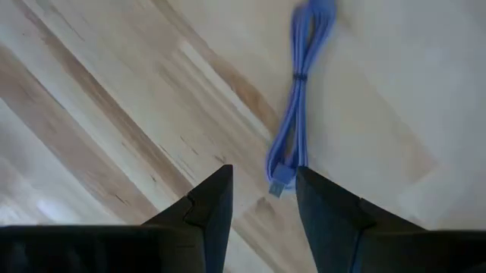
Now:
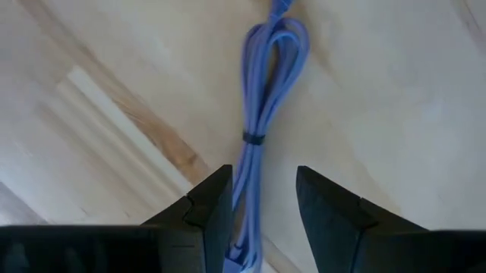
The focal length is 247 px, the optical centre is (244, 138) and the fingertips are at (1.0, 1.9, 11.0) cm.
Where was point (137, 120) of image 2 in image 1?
[220, 73]
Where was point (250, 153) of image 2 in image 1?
[298, 88]
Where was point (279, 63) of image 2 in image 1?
[316, 27]
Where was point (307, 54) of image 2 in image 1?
[334, 21]
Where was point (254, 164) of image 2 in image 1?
[300, 96]
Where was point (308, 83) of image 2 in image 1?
[337, 39]
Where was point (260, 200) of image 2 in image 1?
[306, 125]
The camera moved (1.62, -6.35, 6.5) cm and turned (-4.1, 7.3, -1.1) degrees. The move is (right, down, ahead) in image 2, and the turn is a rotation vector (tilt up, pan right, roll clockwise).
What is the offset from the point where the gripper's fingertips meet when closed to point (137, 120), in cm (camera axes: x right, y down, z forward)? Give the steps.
In image 1: (220, 73)
Lens distortion: small
With the camera's turn undone = (220, 73) rotated by (4.1, -7.3, 1.1) degrees = (188, 51)
Disparity in y = 51 − 120 = -69 px
Pixels from centre = 51 − 138 = -87 px
Depth = (focal length × move down − pixels from centre × move ahead) ÷ disparity = (247 × (-6.35) − (-87) × 6.5) ÷ (-69) = (-1568.45 − (-565.5)) ÷ (-69) = -1002.95 ÷ (-69) = 14.5 cm
Right of the camera = (x − centre x) × depth ÷ focal length = (137 − 244) × 14.5 ÷ 247 = -6.3 cm
Down from the camera = (y − centre y) × depth ÷ focal length = (120 − 138) × 14.5 ÷ 247 = -1.1 cm
Offset = (right, down, depth) − fingertips = (-6.3, -1.1, 14.5) − (1.0, 1.9, 11.0) = (-7.3, -3.0, 3.5) cm
Is that point where the fingertips would close? no
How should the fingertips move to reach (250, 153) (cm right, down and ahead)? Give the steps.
In image 1: (298, 88)
Lens distortion: small
With the camera's turn undone = (298, 88) rotated by (4.1, -7.3, 1.1) degrees = (267, 71)
Disparity in y = 71 − 153 = -82 px
Pixels from centre = 71 − 138 = -67 px
Depth = (focal length × move down − pixels from centre × move ahead) ÷ disparity = (247 × (-6.35) − (-67) × 6.5) ÷ (-82) = (-1568.45 − (-435.5)) ÷ (-82) = -1132.95 ÷ (-82) = 13.8 cm
Right of the camera = (x − centre x) × depth ÷ focal length = (250 − 244) × 13.8 ÷ 247 = 0.3 cm
Down from the camera = (y − centre y) × depth ÷ focal length = (153 − 138) × 13.8 ÷ 247 = 0.8 cm
Offset = (right, down, depth) − fingertips = (0.3, 0.8, 13.8) − (1.0, 1.9, 11.0) = (-0.7, -1.1, 2.8) cm
Is that point where the fingertips would close? no
